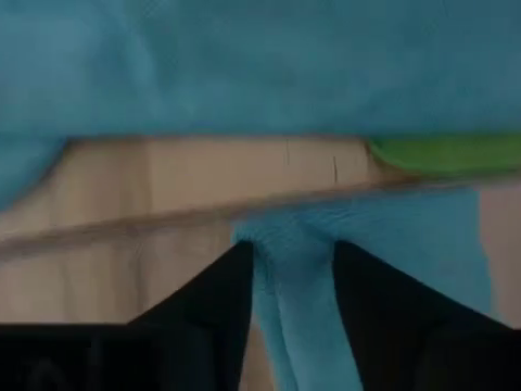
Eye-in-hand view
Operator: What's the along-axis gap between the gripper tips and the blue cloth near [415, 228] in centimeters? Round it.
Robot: 4cm
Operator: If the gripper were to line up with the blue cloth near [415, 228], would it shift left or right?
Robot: right
